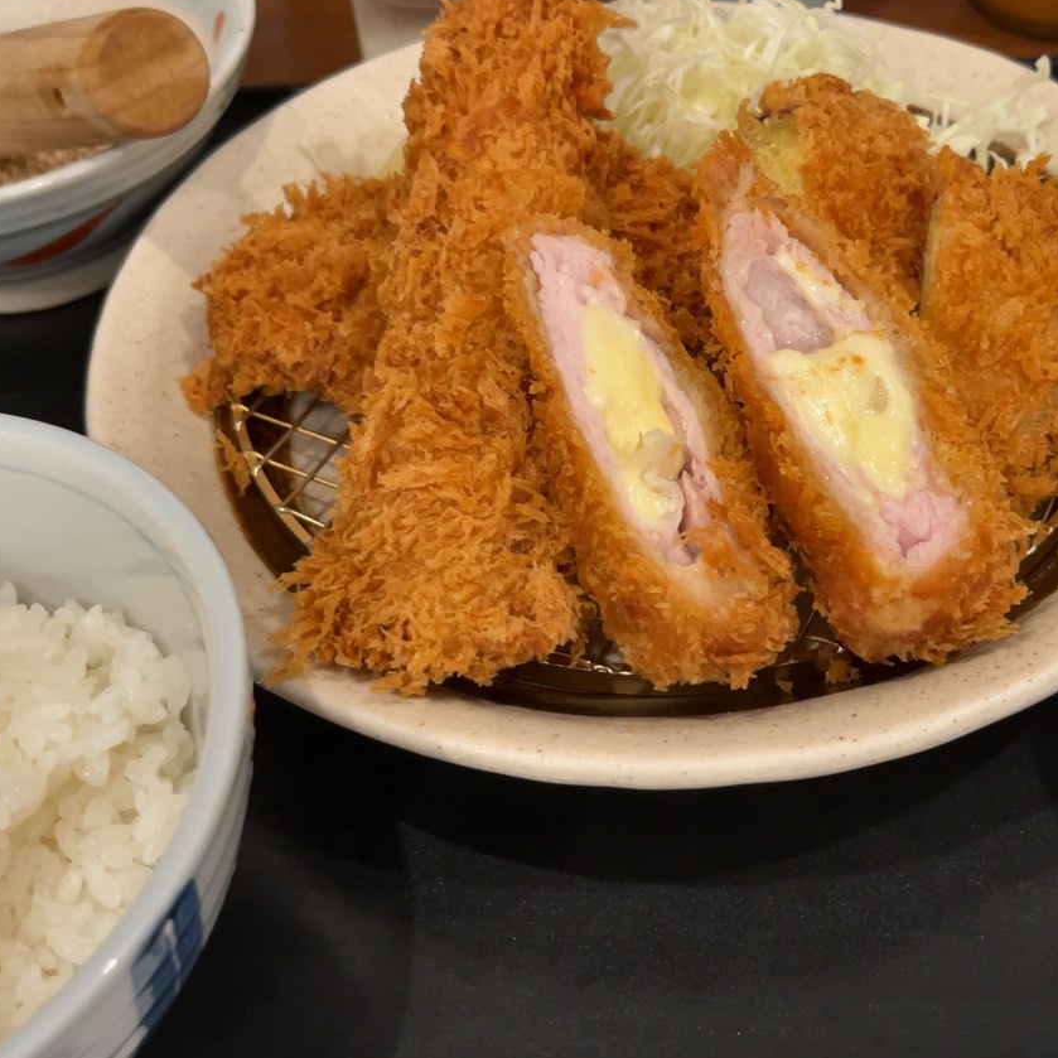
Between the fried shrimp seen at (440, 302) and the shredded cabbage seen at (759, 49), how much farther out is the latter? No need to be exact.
By about 9 centimetres.
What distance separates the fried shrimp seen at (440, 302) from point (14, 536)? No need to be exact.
About 11 centimetres apart.
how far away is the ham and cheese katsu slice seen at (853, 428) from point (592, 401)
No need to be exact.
About 6 centimetres apart.
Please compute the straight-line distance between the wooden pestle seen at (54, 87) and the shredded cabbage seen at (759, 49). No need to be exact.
Straight line: 19 centimetres.
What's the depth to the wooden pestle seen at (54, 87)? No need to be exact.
Somewhere near 44 centimetres.
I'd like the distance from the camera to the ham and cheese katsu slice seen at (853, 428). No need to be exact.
Close to 40 centimetres.
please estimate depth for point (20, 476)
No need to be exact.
37 centimetres from the camera.
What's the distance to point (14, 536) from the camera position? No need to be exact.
Somewhere near 38 centimetres.
